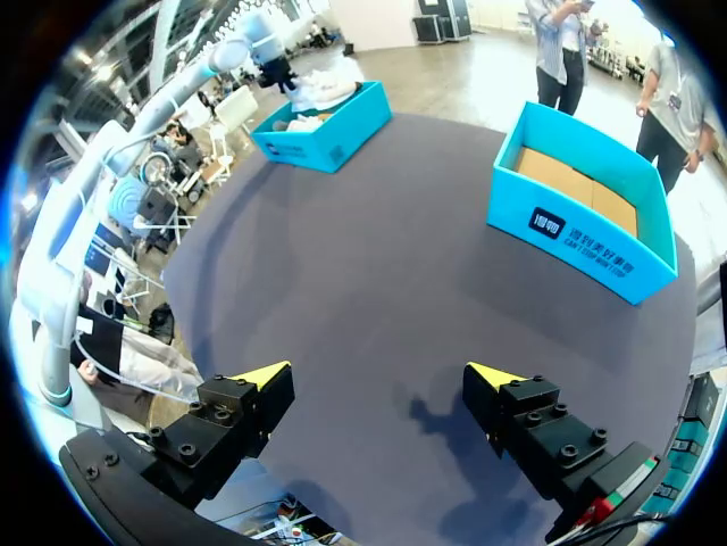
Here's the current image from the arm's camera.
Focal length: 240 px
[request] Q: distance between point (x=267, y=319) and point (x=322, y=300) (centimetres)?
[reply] About 13.7 cm
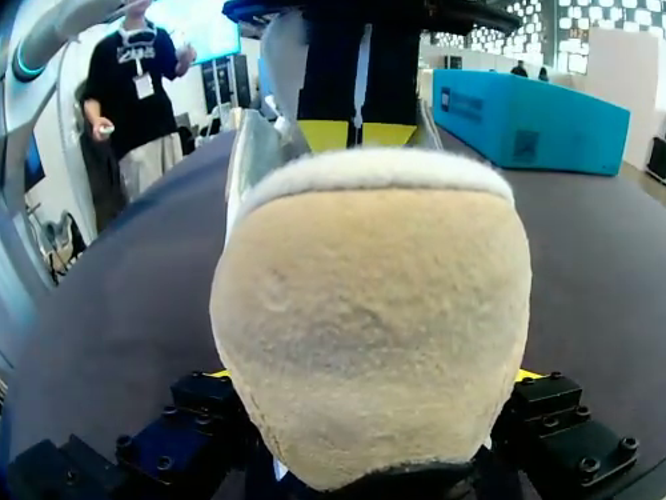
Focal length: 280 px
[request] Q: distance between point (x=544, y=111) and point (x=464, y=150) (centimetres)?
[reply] About 15.9 cm
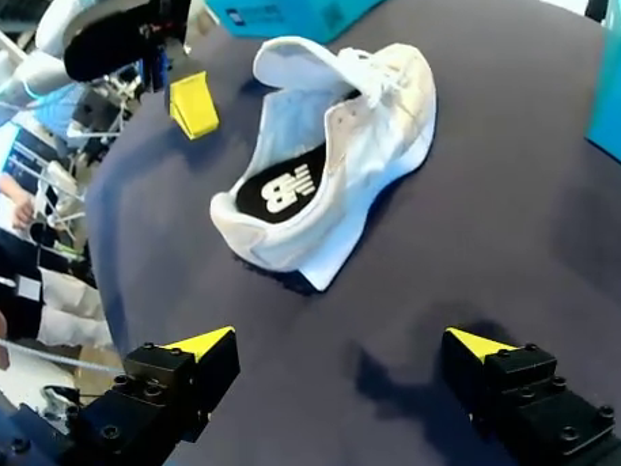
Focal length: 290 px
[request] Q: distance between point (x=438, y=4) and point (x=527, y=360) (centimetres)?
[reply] About 53.9 cm
